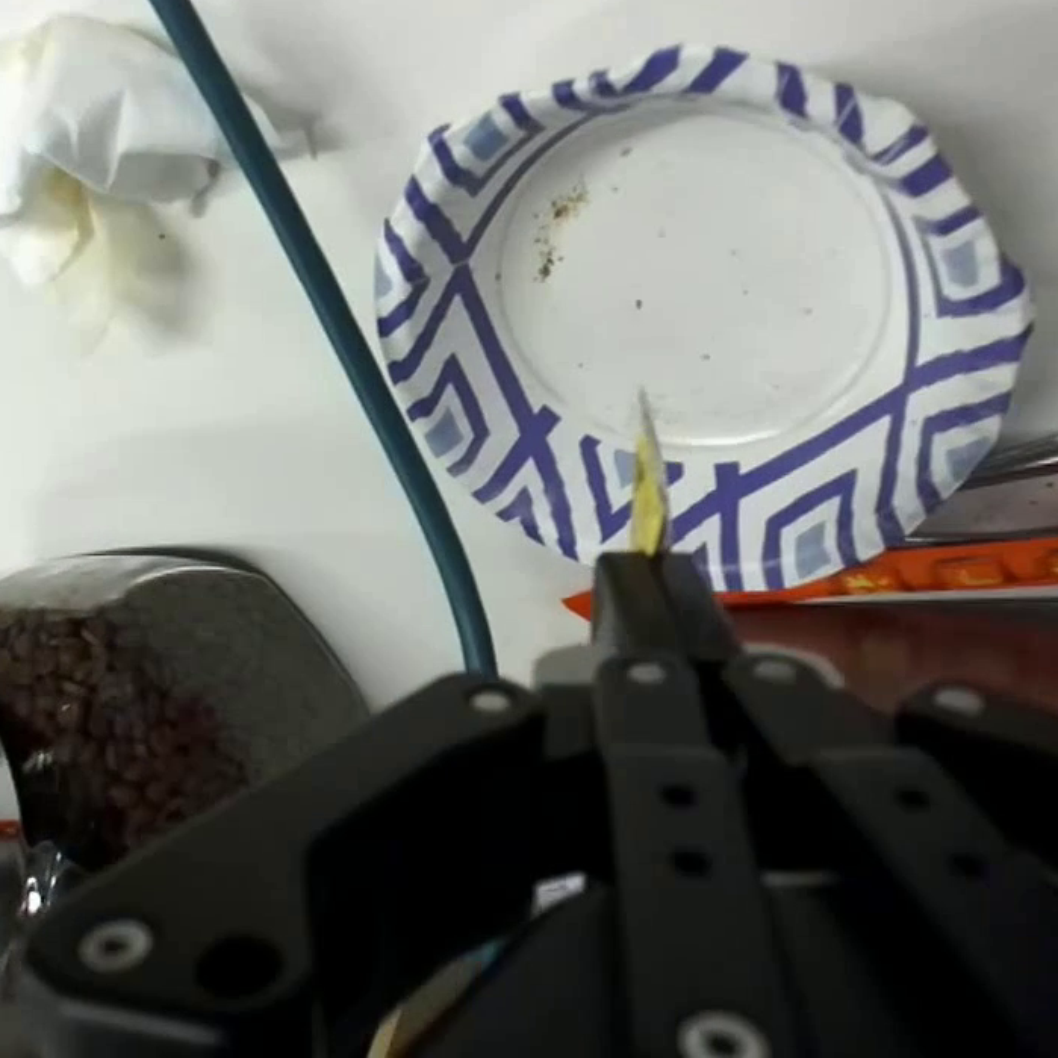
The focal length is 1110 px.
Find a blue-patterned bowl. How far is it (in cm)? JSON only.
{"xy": [692, 230], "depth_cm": 27.8}
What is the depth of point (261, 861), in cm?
9.6
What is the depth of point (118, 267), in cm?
33.1
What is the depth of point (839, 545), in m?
0.283
